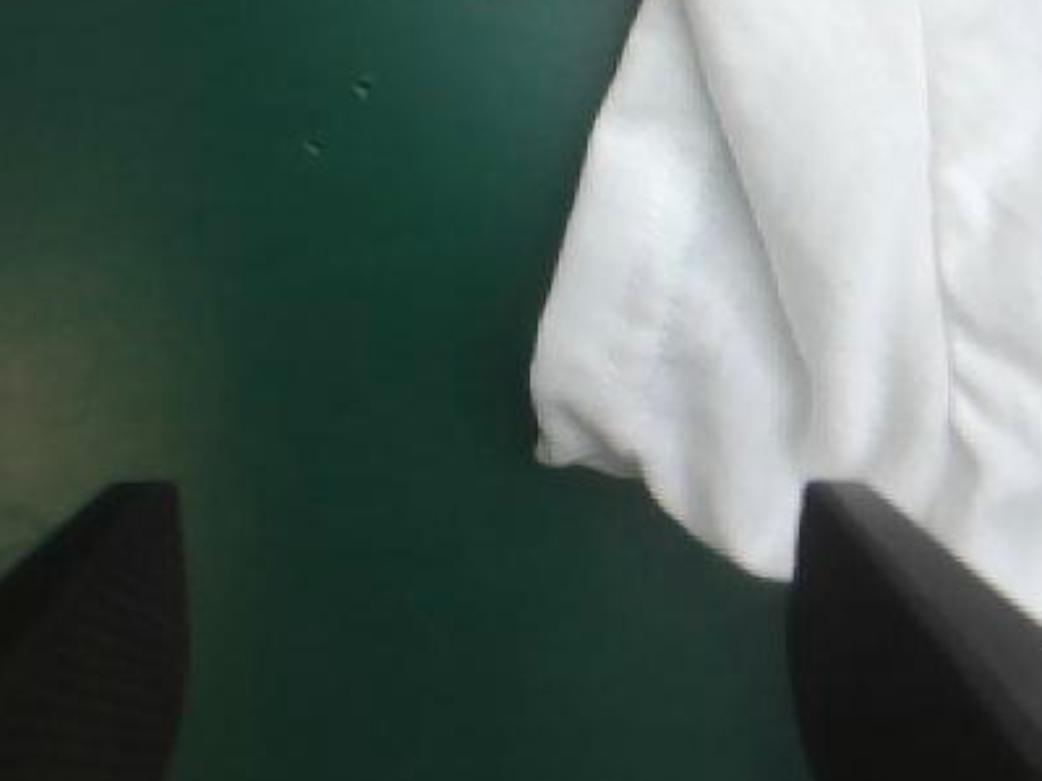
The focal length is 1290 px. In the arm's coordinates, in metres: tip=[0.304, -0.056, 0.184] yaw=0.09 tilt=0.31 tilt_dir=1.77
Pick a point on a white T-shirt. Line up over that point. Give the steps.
White T-shirt: at (951, 220)
Where the gripper would land: (516, 381)
Gap right in the image ~ 0.069 m
Gap up in the image ~ 0.027 m
Image right, in the arm's axes = (cos(yaw), sin(yaw)) = (cos(0.09), sin(0.09)) = (0.996, 0.090)
Image up, in the arm's axes = (-sin(yaw), cos(yaw)) = (-0.090, 0.996)
Move = gap right * image right + gap up * image up = 0.069 * (0.996, 0.090) + 0.027 * (-0.090, 0.996) = (0.066, 0.033) m
Target = tip + move = (0.304, -0.056) + (0.066, 0.033) = (0.370, -0.023) m
Distance to move = sqrt(0.066**2 + 0.033**2) = 0.074 m
Lined up before the move (within 0.02 m)? 0.074 >= 0.02, so no
